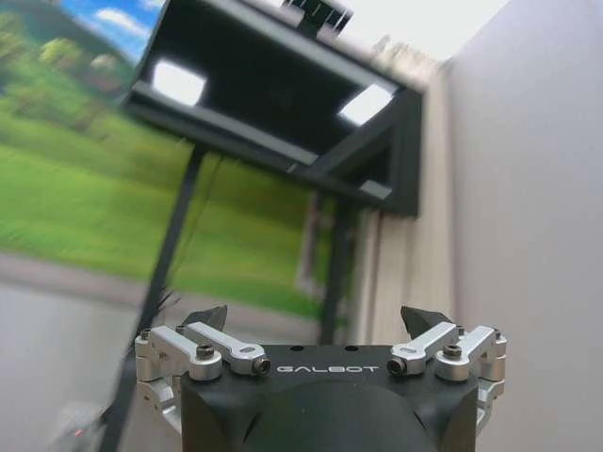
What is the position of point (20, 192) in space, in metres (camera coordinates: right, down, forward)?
(-0.773, -0.098, 1.015)

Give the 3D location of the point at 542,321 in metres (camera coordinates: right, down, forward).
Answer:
(0.675, 0.260, 1.012)

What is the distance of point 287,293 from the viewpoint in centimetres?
121.4

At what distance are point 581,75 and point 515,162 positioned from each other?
0.30 m

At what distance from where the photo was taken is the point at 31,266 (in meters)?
0.97

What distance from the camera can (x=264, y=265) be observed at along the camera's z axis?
1215mm

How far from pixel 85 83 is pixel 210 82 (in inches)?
18.10

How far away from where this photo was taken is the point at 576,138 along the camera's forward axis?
107.6cm

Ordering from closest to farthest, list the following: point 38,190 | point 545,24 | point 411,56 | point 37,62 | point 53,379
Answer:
point 53,379 < point 38,190 < point 37,62 < point 545,24 < point 411,56

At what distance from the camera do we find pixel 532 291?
1.06 meters

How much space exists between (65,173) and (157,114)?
0.36 meters

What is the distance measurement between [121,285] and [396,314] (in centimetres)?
83.5

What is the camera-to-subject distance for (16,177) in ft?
3.35

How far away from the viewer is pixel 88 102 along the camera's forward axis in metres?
1.16

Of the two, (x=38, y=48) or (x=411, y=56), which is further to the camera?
(x=411, y=56)

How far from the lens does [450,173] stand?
149.4cm

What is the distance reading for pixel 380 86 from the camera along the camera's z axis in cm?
133.0

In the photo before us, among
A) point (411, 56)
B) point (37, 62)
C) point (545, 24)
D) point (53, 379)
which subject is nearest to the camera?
point (53, 379)

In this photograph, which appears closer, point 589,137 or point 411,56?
point 589,137

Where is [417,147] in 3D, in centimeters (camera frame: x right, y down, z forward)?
(42.6, -28.7, 131.1)

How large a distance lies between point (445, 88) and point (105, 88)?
1.39m

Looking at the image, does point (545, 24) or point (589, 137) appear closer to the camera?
point (589, 137)

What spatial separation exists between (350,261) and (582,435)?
75.9 centimetres
